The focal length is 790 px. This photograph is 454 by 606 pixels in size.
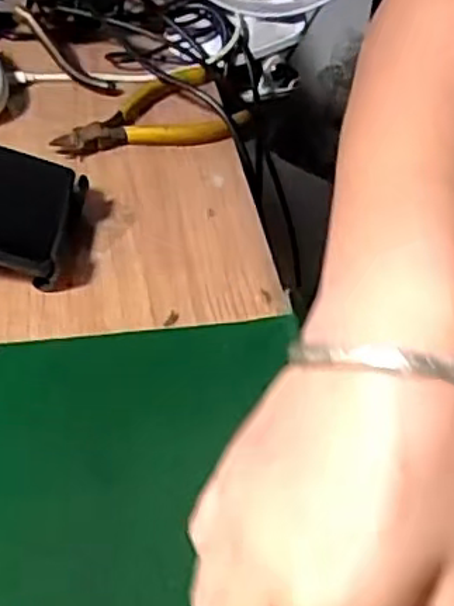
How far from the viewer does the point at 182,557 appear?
293mm

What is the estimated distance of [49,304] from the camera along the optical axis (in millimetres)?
380

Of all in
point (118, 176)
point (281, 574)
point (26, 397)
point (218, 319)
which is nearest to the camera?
point (281, 574)

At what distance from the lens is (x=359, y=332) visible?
0.746 ft

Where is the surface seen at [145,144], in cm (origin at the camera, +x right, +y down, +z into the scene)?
(-5.0, -9.7, 47.5)

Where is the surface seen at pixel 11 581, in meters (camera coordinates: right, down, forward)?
(-0.076, 0.098, 0.288)

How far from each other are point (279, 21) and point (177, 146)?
6.66 inches

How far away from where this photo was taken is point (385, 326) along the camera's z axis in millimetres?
223

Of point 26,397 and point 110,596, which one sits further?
point 26,397

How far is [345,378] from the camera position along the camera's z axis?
0.22 meters

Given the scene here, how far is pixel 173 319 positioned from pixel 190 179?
0.11 m

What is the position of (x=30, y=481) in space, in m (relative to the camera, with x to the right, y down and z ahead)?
(-0.078, 0.070, 0.316)

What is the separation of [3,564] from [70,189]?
192 mm

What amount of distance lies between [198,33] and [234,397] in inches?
12.31

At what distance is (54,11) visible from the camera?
53.2cm

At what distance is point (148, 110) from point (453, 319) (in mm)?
330

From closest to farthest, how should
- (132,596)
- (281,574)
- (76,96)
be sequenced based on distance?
1. (281,574)
2. (132,596)
3. (76,96)

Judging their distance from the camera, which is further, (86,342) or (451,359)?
(86,342)

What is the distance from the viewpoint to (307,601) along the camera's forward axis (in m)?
0.20

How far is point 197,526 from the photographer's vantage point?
260 millimetres

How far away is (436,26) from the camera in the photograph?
0.971 feet

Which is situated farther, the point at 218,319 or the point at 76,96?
the point at 76,96
